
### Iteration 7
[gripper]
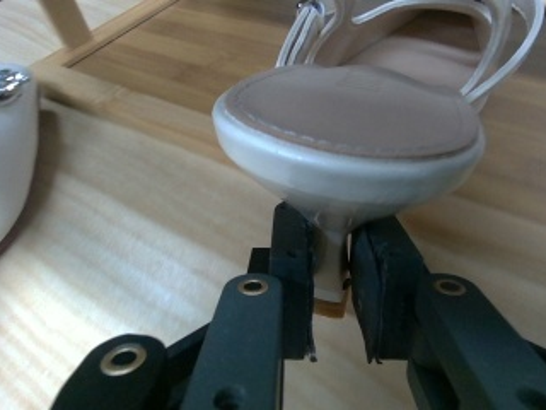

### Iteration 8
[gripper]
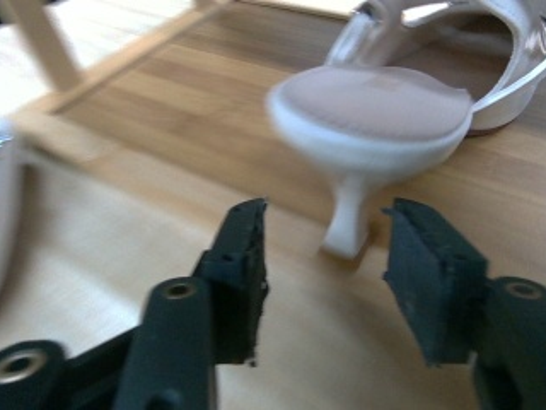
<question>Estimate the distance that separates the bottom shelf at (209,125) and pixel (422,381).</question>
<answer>About 16.1 centimetres.</answer>
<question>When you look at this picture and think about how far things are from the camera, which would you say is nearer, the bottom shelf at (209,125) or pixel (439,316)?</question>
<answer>Pixel (439,316).</answer>
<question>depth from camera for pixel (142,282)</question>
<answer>About 15.3 centimetres.</answer>
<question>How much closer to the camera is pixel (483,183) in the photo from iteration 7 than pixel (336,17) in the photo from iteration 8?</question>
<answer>13.6 centimetres.</answer>
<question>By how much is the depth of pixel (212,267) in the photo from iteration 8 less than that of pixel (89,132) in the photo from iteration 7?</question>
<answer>13.9 centimetres.</answer>
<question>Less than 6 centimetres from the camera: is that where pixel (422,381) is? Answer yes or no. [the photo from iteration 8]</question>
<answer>No.</answer>
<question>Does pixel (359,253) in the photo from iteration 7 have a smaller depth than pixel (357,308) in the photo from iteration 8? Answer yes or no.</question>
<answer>Yes.</answer>
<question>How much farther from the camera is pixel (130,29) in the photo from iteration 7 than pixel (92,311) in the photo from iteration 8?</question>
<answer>13.1 centimetres.</answer>
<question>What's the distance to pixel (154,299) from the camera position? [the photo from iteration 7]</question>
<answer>About 14.2 centimetres.</answer>
